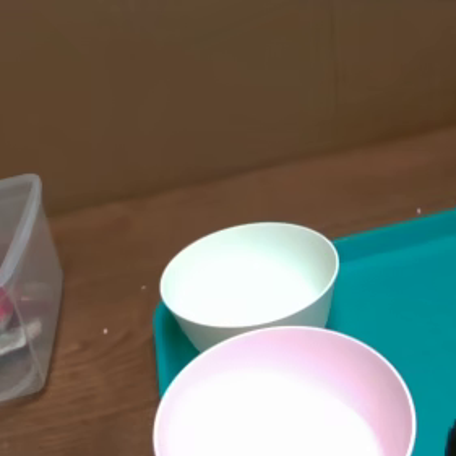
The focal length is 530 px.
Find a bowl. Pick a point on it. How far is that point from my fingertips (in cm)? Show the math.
Where the fingertips would meet: pixel (191, 438), depth ≈ 9.5 cm
Bowl: pixel (283, 437), depth ≈ 27.6 cm
Ahead = object depth - fingertip depth = 27.6 - 9.5 = 18.1 cm
Right of the fingertips ≈ 4.6 cm
Down from the fingertips ≈ 6.4 cm
Straight-line distance = √(ahead² + right² + down²) = √(18.1² + 4.6² + 6.4²) = 19.7 cm
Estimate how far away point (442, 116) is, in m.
0.606
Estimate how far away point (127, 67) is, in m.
0.556
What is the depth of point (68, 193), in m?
0.624
